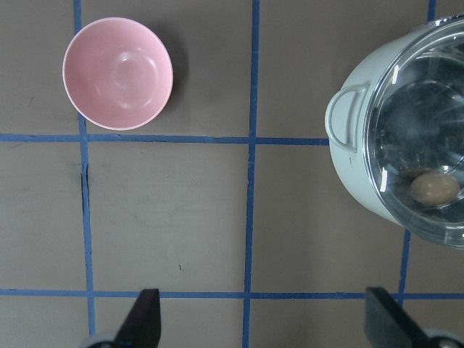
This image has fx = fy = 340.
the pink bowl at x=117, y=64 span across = 133 mm
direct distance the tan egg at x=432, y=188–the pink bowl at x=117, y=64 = 443 mm
